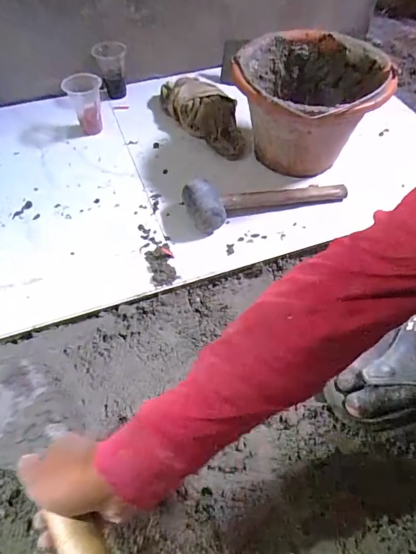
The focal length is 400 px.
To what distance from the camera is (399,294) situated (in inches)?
10.46

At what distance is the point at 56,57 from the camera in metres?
0.863

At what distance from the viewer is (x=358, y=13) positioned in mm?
1028

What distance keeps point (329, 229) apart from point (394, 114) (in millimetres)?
349

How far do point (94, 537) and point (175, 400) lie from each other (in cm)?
12.9

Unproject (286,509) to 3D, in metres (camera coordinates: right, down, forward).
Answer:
(0.083, 0.247, 0.422)

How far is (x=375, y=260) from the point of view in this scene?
261 millimetres

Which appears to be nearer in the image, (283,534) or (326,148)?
(283,534)

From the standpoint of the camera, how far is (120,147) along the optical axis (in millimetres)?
786

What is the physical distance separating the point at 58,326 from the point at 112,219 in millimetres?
207

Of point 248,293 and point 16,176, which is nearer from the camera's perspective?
point 248,293

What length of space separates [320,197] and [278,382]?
1.514ft

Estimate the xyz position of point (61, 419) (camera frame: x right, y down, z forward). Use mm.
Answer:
(-171, 167, 464)

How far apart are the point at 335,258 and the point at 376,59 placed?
52.3cm

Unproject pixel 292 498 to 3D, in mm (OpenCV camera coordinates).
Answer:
(91, 239, 429)

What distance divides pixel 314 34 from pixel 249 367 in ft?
2.199

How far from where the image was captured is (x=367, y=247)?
0.267 meters

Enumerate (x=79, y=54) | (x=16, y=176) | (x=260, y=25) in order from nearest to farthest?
(x=16, y=176), (x=79, y=54), (x=260, y=25)

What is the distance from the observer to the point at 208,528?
408mm

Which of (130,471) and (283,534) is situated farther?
(283,534)

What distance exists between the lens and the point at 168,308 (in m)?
0.575

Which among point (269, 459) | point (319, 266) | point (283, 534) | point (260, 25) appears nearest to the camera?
point (319, 266)

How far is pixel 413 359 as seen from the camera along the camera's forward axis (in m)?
0.478
